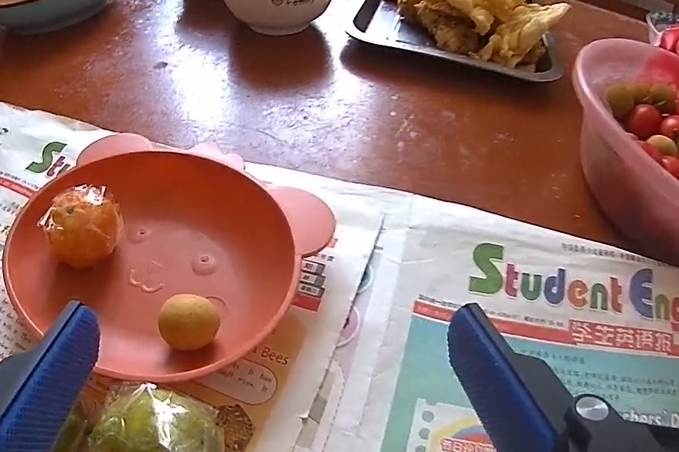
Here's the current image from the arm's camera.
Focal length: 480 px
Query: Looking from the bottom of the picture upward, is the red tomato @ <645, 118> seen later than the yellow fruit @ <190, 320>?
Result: yes
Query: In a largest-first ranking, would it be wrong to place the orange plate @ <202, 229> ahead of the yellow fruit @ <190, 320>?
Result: no
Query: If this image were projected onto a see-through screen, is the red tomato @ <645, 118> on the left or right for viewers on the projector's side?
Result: right
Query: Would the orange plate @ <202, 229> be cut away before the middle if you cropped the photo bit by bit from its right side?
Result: no
